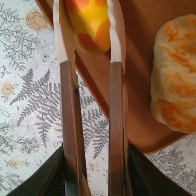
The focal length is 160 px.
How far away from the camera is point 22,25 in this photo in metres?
0.162

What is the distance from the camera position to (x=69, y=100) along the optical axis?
8.8cm

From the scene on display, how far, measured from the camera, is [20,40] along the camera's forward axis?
16.5 cm

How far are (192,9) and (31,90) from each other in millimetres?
194

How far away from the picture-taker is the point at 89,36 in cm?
12.5

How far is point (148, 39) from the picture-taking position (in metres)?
0.174

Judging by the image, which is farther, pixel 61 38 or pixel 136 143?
pixel 136 143

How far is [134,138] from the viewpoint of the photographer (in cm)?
20.0

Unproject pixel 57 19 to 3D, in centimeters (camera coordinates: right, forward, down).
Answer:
(-2.7, 10.6, -5.3)

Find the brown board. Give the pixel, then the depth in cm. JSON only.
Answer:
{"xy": [137, 28], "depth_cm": 17.1}

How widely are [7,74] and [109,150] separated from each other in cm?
14.9

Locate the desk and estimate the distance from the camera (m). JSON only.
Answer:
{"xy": [7, 106], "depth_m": 0.179}

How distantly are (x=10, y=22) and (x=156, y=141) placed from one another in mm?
215

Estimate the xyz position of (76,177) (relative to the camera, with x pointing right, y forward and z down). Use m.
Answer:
(-0.010, 0.075, 0.038)

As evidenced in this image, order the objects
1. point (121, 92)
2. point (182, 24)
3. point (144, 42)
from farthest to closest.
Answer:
point (144, 42) → point (182, 24) → point (121, 92)

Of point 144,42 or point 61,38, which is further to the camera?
point 144,42

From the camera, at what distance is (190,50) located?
0.448ft

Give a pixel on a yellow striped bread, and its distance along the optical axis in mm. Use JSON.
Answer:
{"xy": [86, 17], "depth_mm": 118}

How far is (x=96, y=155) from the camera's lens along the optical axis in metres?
0.205

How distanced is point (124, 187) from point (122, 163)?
11mm
